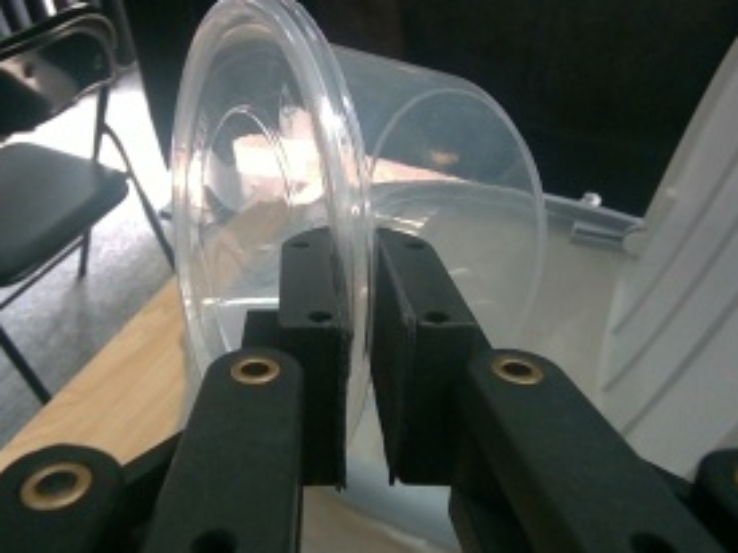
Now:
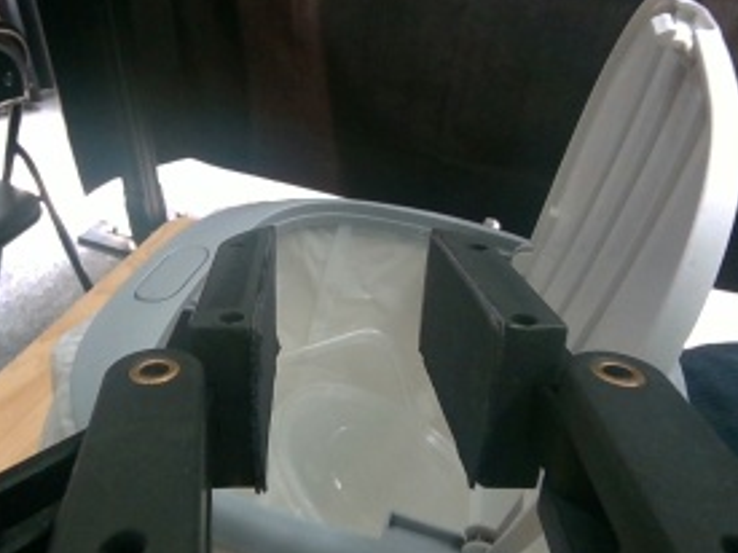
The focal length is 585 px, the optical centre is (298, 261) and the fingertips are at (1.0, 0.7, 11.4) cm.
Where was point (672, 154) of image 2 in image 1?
out of view
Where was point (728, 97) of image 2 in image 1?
out of view
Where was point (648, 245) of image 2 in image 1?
out of view
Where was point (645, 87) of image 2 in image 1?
out of view
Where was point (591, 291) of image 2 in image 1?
[725, 277]
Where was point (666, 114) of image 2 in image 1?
out of view
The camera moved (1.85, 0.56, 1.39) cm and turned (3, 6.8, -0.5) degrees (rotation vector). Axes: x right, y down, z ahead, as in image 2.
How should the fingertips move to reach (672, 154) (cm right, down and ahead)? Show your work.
In image 1: out of view, so can't triangulate
Estimated depth ~ 13.1 cm
Right of the camera = (x - centre x) * depth / focal length = (672 - 298) * 13.1 / 585 = 8.4 cm
Down from the camera = (y - centre y) * depth / focal length = (154 - 261) * 13.1 / 585 = -2.4 cm
From the fingertips = (right, down, depth) - fingertips = (8.4, -2.4, 13.1) - (1.0, 0.7, 11.4) = (7.4, -3.1, 1.7) cm
Between the fingers? no
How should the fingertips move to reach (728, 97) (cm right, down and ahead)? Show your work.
In image 1: out of view, so can't triangulate
Estimated depth ~ 10.5 cm
Right of the camera = (x - centre x) * depth / focal length = (728 - 298) * 10.5 / 585 = 7.7 cm
Down from the camera = (y - centre y) * depth / focal length = (97 - 261) * 10.5 / 585 = -2.9 cm
From the fingertips = (right, down, depth) - fingertips = (7.7, -2.9, 10.5) - (1.0, 0.7, 11.4) = (6.7, -3.6, -0.9) cm
Between the fingers? no
